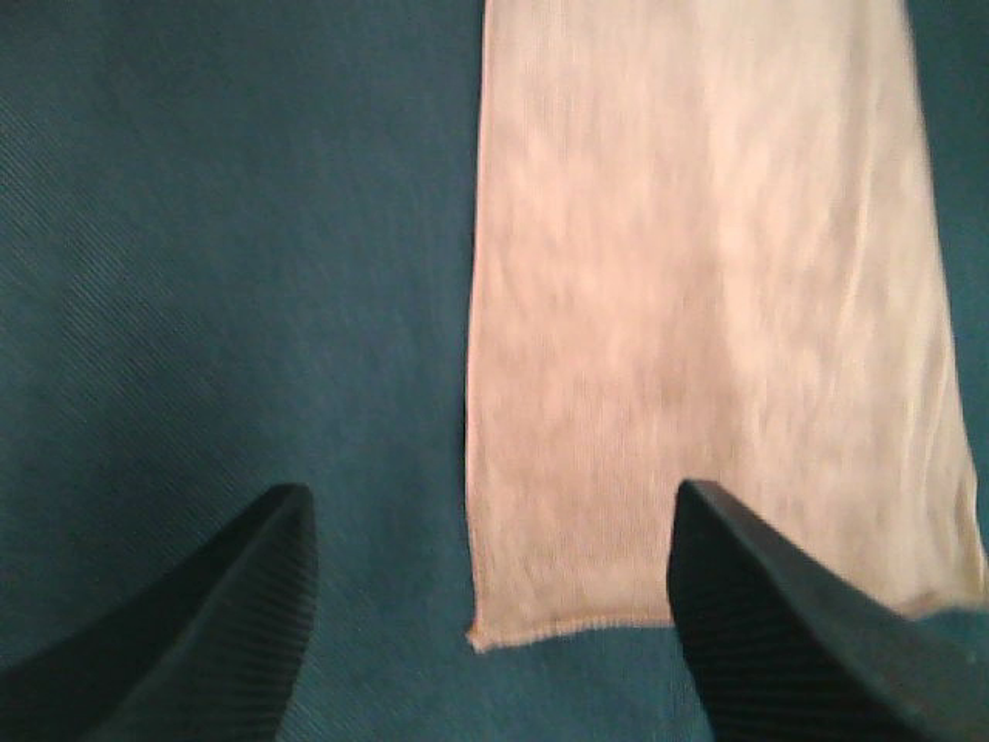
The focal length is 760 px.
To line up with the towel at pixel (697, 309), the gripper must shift right.
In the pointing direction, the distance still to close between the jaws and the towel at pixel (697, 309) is 26.4 cm.
